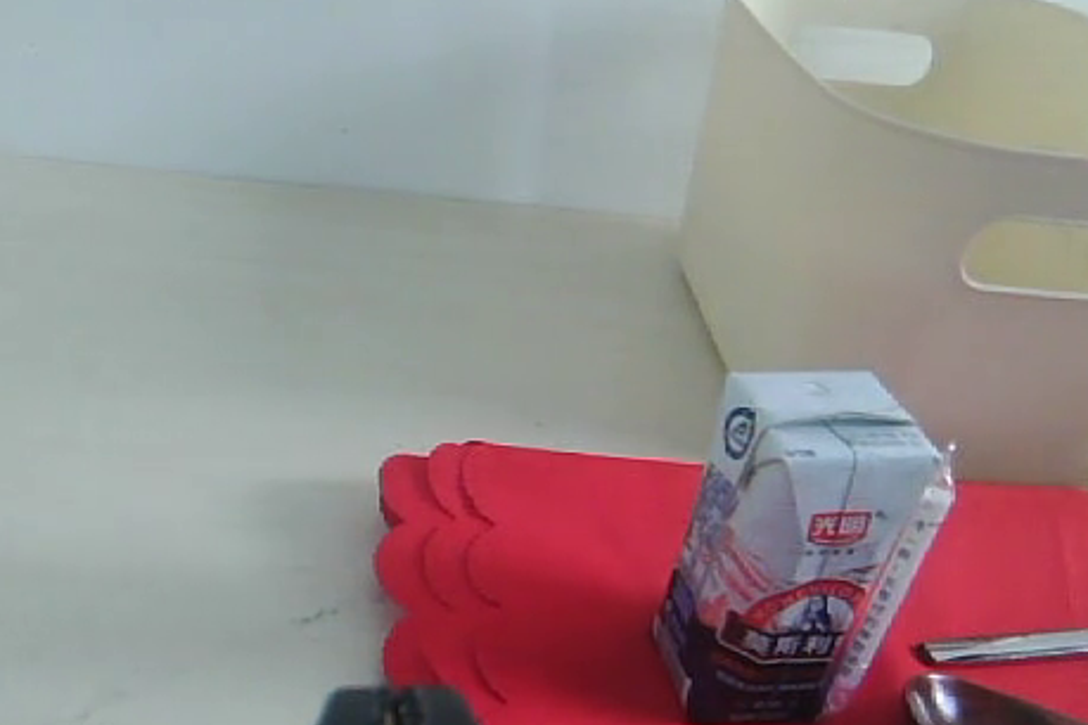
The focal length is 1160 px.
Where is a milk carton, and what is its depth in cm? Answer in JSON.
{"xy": [821, 467], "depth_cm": 29.1}
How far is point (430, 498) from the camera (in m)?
0.42
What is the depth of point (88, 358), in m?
0.51
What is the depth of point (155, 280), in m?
0.57
